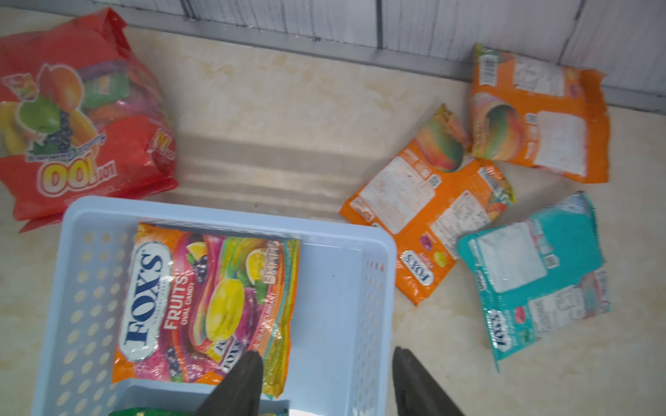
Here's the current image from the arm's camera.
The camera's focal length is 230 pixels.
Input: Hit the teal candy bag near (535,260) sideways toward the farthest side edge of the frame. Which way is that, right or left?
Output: Left.
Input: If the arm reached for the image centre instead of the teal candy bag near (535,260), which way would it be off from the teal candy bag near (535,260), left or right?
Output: Left.
